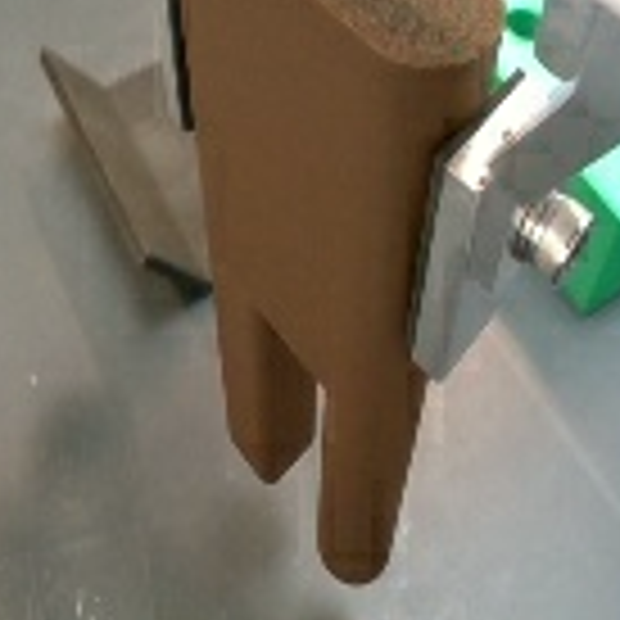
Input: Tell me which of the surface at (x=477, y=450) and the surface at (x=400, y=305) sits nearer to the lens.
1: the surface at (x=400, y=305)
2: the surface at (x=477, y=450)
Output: 1: the surface at (x=400, y=305)
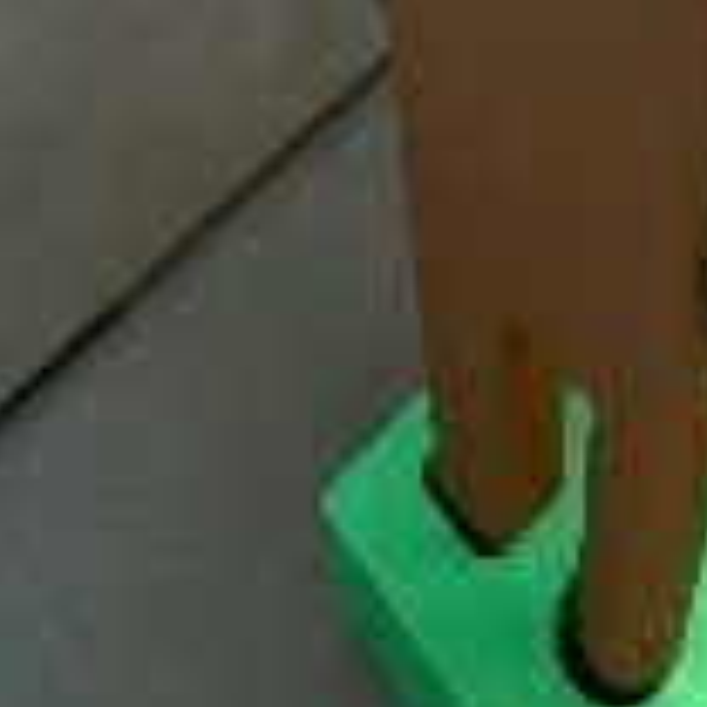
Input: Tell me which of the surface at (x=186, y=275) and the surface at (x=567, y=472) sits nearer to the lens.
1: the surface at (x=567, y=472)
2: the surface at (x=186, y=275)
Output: 1: the surface at (x=567, y=472)
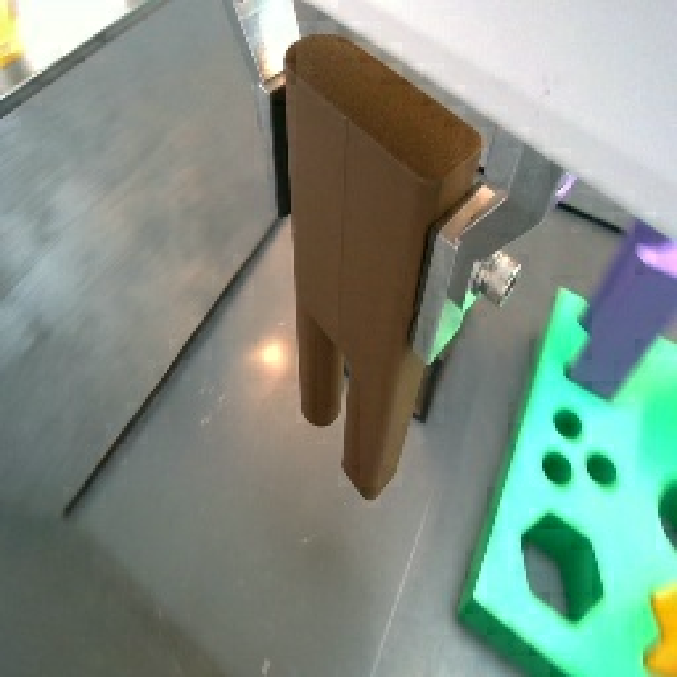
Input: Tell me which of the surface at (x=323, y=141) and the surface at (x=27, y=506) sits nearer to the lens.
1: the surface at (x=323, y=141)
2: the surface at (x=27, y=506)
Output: 1: the surface at (x=323, y=141)
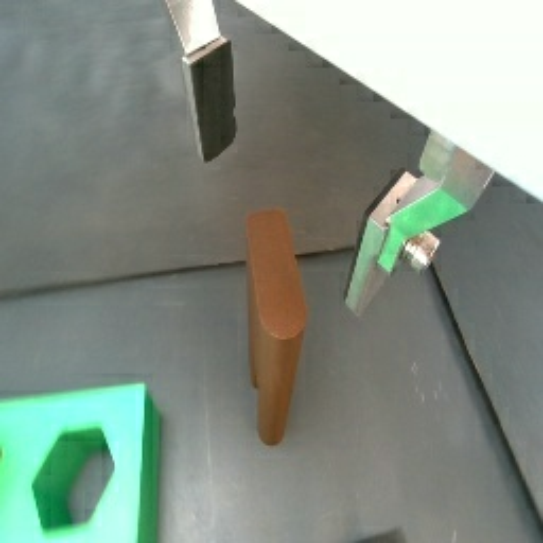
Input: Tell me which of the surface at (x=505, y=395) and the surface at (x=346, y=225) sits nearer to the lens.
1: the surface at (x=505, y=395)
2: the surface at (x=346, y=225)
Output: 1: the surface at (x=505, y=395)
